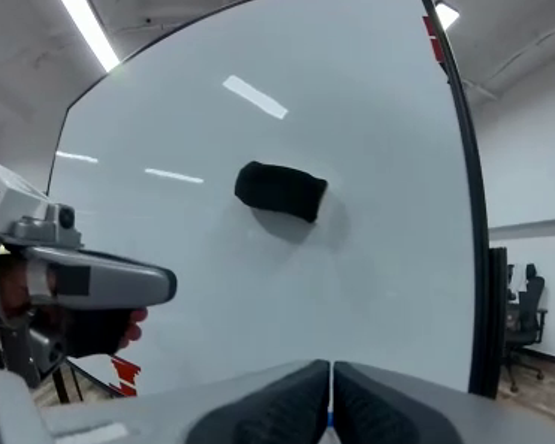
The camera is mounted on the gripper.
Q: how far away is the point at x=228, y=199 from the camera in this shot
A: I'd estimate 34.1 centimeters.
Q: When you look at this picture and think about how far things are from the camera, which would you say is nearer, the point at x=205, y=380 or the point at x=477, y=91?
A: It's the point at x=205, y=380.
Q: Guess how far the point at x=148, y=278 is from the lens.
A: I'd say 14.6 centimeters.
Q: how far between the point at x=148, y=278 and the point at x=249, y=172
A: Straight line: 17.9 centimeters.
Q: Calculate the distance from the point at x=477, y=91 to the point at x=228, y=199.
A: My estimate is 336.6 centimeters.
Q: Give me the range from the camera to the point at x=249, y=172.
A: That's 28.6 centimeters.
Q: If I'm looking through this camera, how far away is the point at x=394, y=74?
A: The point at x=394, y=74 sits about 27.6 centimeters away.
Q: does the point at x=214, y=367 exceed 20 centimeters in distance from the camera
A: Yes
